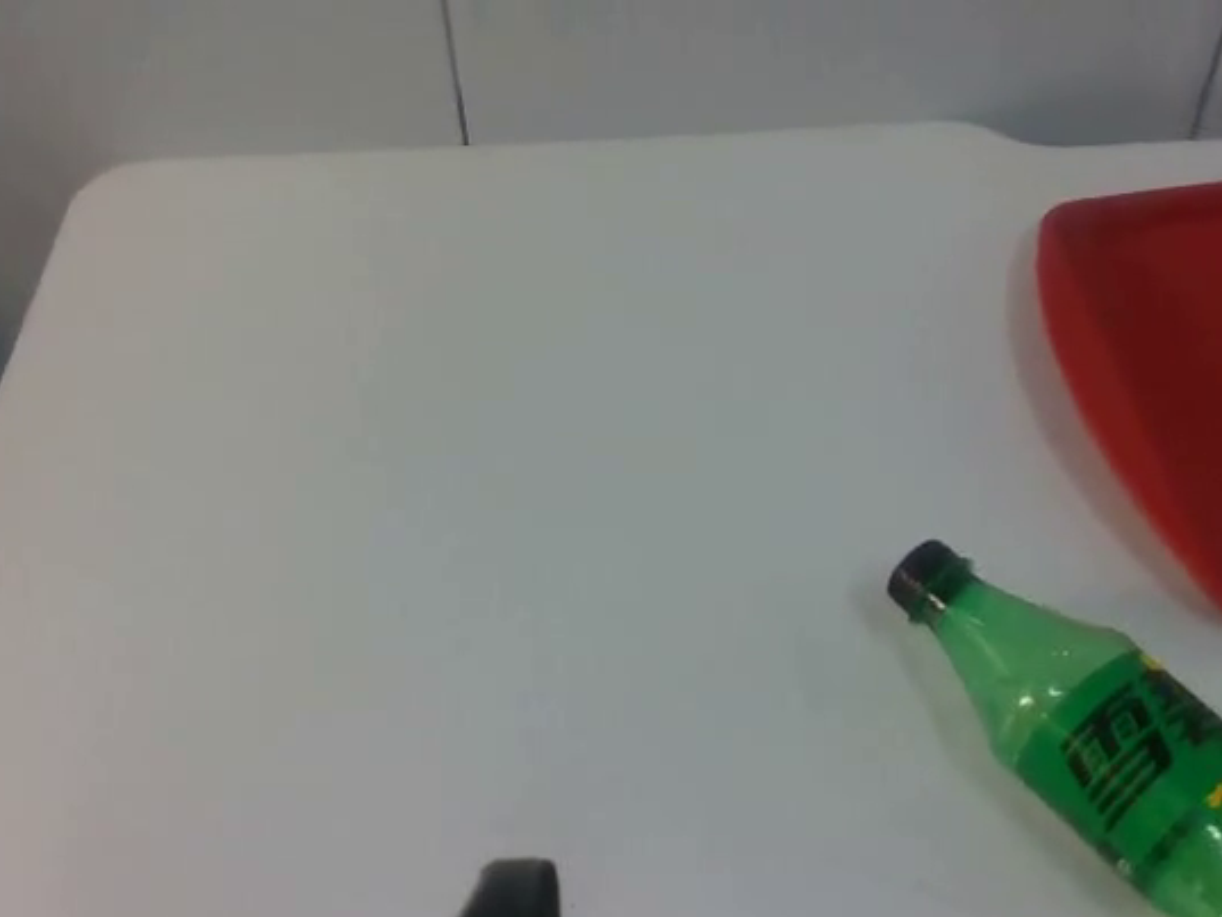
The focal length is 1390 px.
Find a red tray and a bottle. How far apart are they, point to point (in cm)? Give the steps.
Red tray: at (1175, 290), depth: about 65.9 cm
Bottle: at (1145, 772), depth: about 45.2 cm
Gap across the image: about 21.8 cm
Depth gap = 65.9 - 45.2 = 20.7 cm
Total distance = sqrt(gap across the image^2 + depth gap^2) = sqrt(21.8^2 + 20.7^2) = 30.1 cm
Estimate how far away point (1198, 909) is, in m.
0.444
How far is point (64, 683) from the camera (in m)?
0.561
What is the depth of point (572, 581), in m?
0.579
